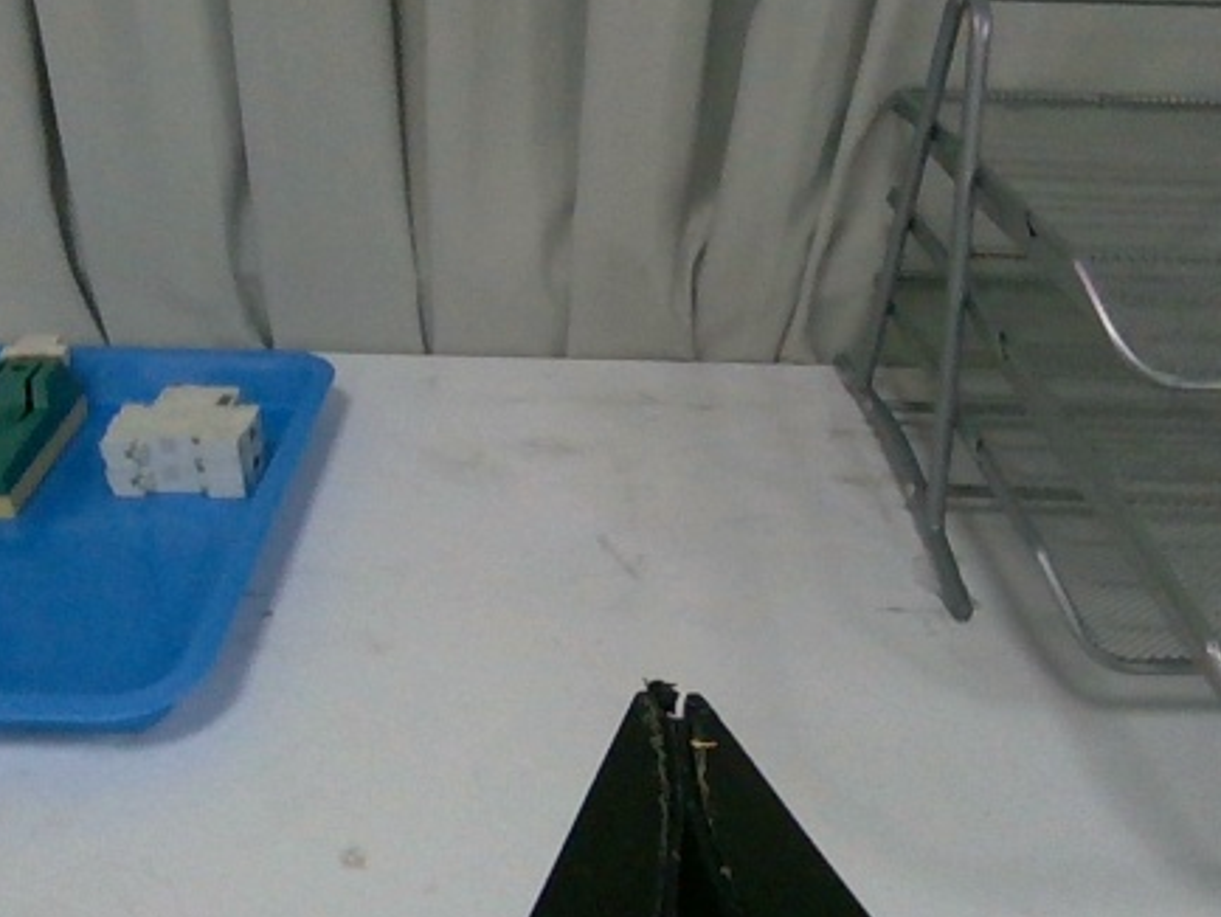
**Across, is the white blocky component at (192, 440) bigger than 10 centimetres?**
no

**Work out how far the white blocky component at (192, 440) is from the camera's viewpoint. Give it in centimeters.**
58.3 centimetres

